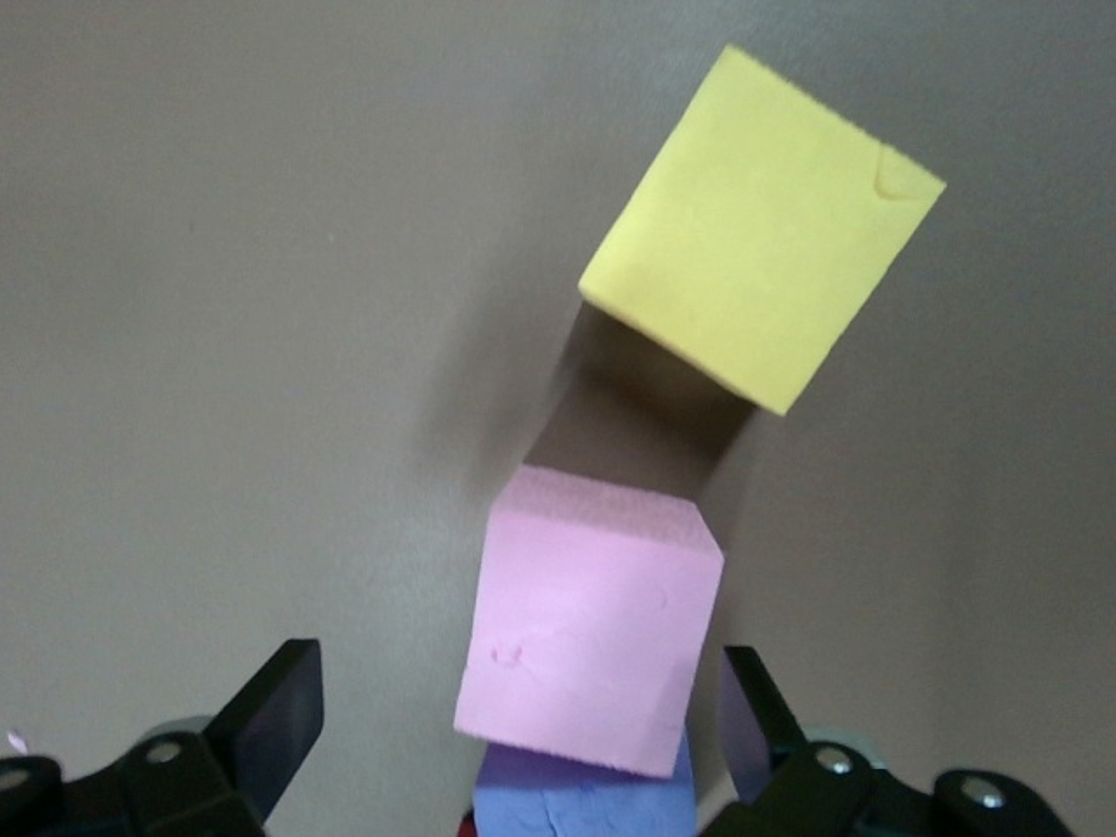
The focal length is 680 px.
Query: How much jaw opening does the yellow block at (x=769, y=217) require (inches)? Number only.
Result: 2.3
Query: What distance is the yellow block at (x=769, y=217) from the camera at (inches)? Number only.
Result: 6.1
